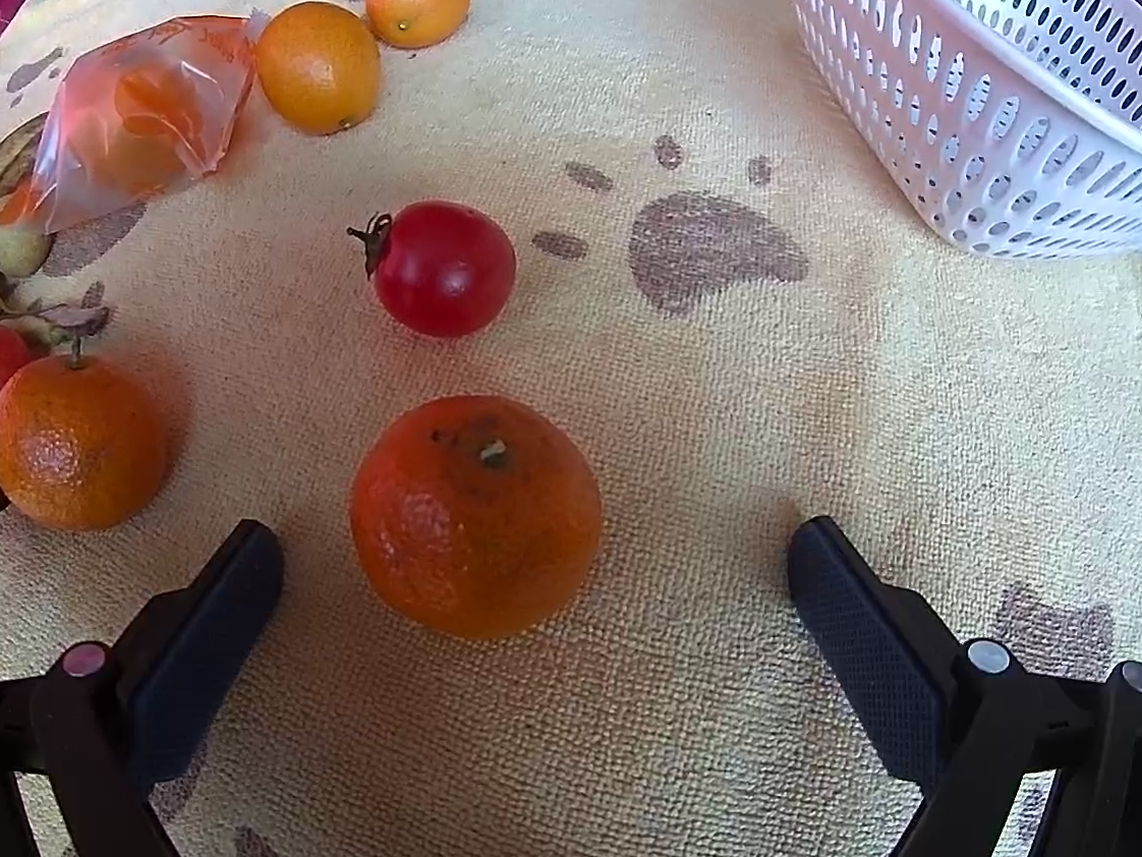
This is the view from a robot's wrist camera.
how wide the large bumpy tangerine is? Round it. Spell it out.
Answer: four centimetres
Depth-wise, which is further back, the green calyx or the white perforated plastic basket?
Answer: the green calyx
Camera-to-large bumpy tangerine range? Round it. Spell it out.
Answer: eight centimetres
